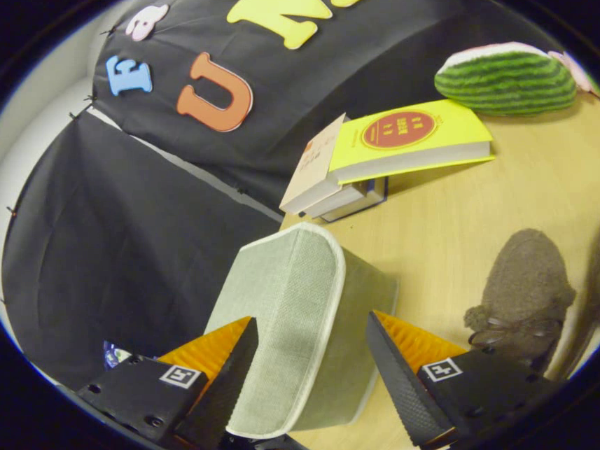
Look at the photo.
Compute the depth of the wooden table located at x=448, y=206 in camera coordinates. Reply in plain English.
About 289 mm.
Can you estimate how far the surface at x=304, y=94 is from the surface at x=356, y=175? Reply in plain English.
The distance is about 388 mm.
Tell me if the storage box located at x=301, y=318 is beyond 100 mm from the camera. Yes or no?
yes
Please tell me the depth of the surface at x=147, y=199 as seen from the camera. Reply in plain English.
About 877 mm.
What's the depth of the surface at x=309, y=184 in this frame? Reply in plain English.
Roughly 430 mm.
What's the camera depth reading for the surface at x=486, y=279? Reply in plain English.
The depth is 186 mm.
